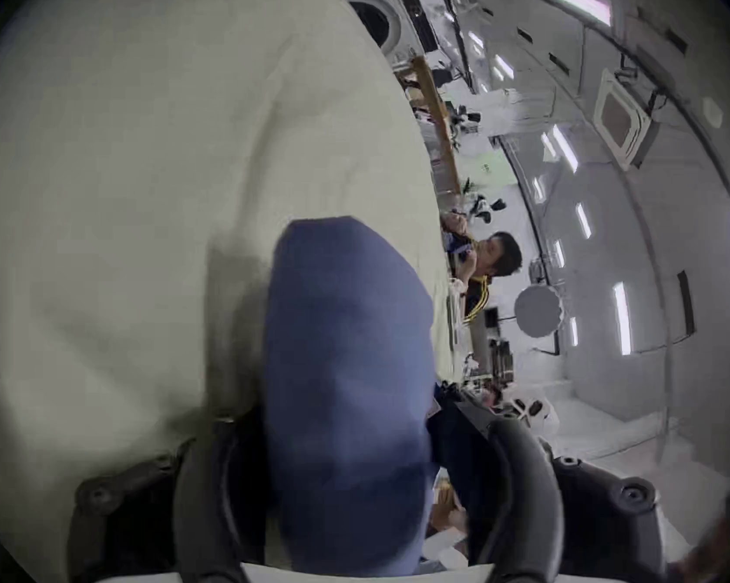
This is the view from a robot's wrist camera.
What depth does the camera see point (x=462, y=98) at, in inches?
198.3 inches.

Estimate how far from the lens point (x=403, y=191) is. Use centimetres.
37.3 centimetres.

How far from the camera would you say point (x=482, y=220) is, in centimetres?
414.1 centimetres.

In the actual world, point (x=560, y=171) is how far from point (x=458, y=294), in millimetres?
9670 millimetres.

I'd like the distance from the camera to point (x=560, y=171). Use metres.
6.313 metres.

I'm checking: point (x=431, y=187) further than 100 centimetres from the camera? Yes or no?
No.

